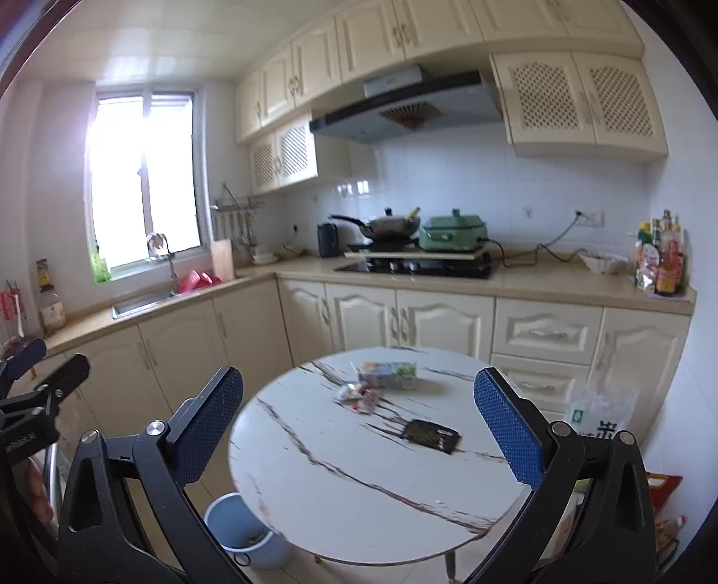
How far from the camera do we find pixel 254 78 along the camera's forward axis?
5.027 ft

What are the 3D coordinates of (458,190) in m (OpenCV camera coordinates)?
(0.553, -0.539, 1.361)

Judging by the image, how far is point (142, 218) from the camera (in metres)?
1.42

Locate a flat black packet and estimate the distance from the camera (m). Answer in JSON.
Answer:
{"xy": [432, 436], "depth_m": 0.396}

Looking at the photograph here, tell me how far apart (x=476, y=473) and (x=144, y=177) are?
86.48 inches

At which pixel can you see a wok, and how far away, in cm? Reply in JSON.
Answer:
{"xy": [391, 227], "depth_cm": 125.9}

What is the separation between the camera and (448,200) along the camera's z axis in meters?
1.41

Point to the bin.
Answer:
(238,530)

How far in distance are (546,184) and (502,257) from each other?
0.45m

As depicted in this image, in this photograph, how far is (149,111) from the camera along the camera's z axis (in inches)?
50.88

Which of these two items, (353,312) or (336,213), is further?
(336,213)

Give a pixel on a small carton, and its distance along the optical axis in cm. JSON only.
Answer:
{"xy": [388, 375], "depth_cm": 53.8}

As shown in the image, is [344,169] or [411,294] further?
[344,169]

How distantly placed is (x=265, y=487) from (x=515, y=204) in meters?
1.48

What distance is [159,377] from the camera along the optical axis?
3.440ft

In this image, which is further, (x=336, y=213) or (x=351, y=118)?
(x=336, y=213)

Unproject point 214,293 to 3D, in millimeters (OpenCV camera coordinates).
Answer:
(-728, 16, 1296)

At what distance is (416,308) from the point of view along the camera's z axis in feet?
3.52

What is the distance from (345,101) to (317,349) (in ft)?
4.75

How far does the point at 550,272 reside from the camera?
37.62 inches

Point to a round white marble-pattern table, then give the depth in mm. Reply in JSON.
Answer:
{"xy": [341, 503], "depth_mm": 290}

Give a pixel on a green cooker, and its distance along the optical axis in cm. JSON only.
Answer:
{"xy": [456, 234], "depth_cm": 99.1}

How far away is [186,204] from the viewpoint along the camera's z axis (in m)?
1.68
